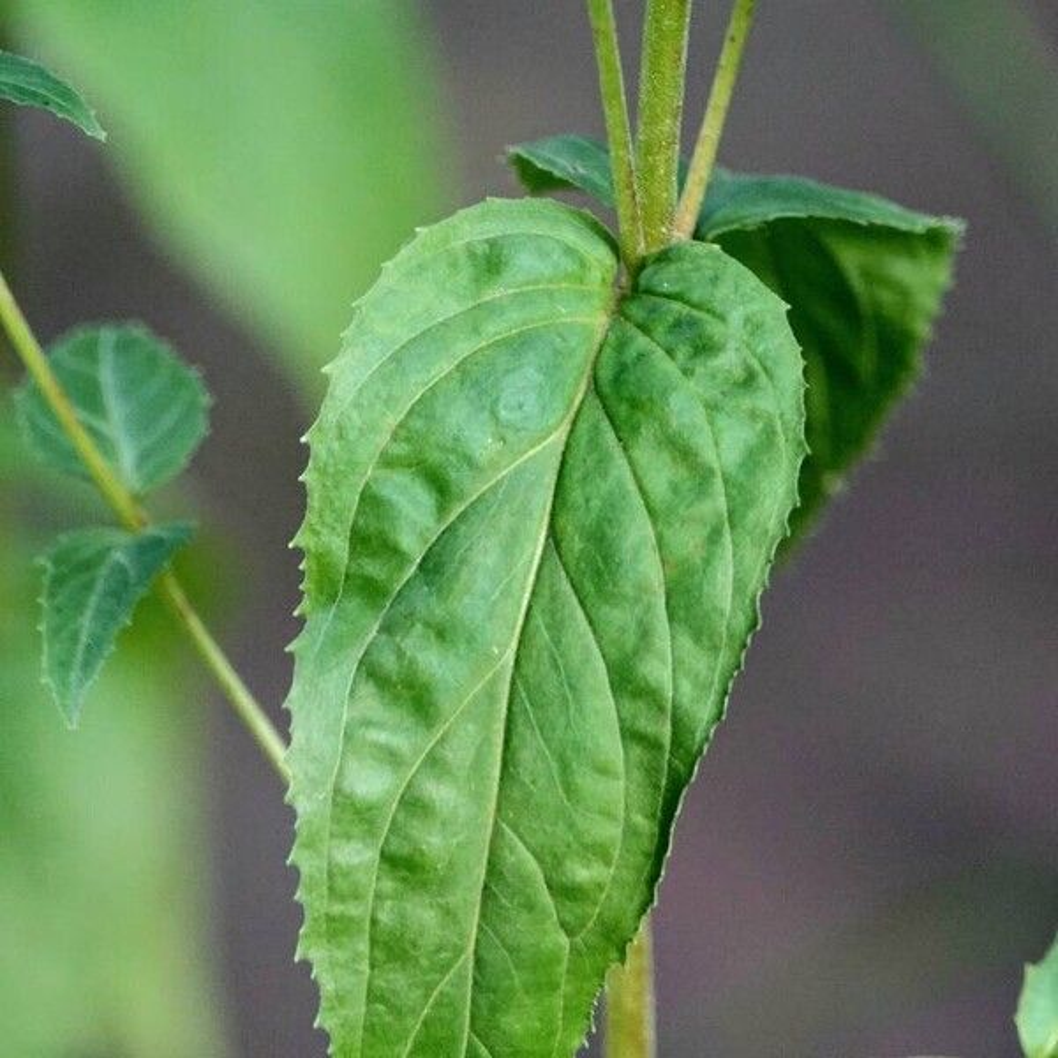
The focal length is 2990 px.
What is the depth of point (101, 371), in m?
0.392
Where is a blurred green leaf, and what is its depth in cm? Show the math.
Pixel: (96, 600)
Endpoints: (52, 692), (131, 533)
Size in the image = √((131 − 52)² + (692 − 533)²) = 178 px
Physical size ≈ 1.9 cm
Depth = focal length × physical size / size in the image = 2990 × 1.9 / 178 = 31.9 cm
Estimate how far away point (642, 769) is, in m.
0.283
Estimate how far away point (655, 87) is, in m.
0.293
